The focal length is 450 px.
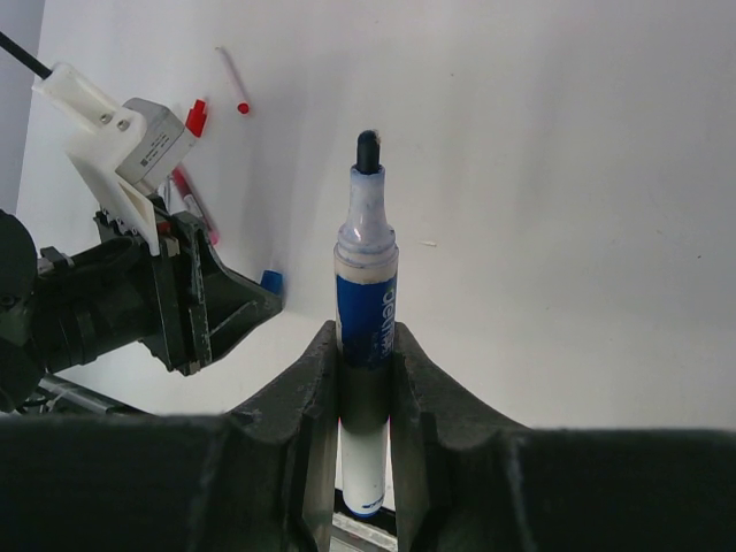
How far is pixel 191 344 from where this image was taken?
0.28 m

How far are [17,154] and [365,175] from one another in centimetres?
81.8

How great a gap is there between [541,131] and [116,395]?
1.555ft

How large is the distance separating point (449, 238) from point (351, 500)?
18.0cm

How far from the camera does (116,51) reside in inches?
20.73

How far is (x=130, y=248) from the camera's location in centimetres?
24.6

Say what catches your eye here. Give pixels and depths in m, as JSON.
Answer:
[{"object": "thin red-tipped pen", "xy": [234, 79], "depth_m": 0.408}, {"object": "blue pen", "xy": [368, 288], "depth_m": 0.103}]

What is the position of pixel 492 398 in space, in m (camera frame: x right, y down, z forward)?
(0.072, 0.073, 0.267)

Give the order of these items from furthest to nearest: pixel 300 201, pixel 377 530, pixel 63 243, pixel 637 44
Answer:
pixel 63 243, pixel 300 201, pixel 377 530, pixel 637 44

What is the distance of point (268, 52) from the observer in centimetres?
39.0

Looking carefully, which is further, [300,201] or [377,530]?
[300,201]

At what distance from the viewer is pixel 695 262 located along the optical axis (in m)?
0.22

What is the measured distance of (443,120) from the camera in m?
0.30

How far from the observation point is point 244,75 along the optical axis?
1.325ft

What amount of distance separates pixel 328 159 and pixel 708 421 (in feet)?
0.94

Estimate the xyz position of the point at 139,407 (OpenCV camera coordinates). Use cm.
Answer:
(-23.3, 13.2, 44.7)

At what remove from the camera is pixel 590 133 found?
25.0cm

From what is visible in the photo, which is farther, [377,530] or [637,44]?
[377,530]
